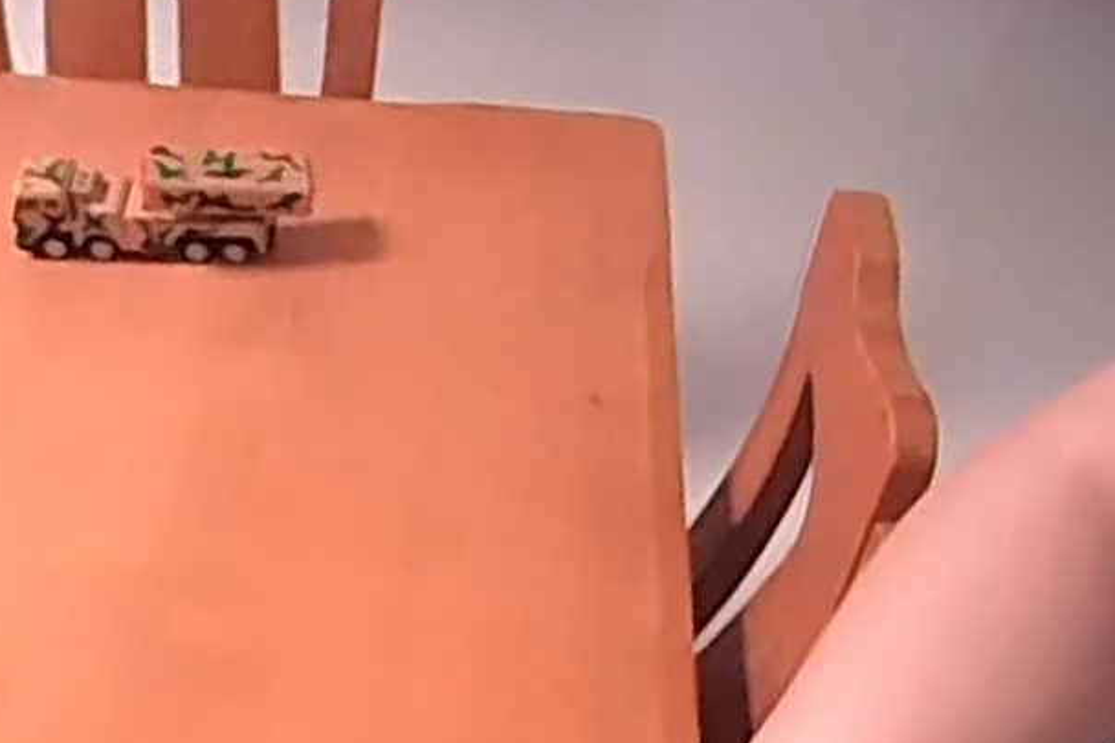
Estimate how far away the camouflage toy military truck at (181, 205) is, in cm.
94.9
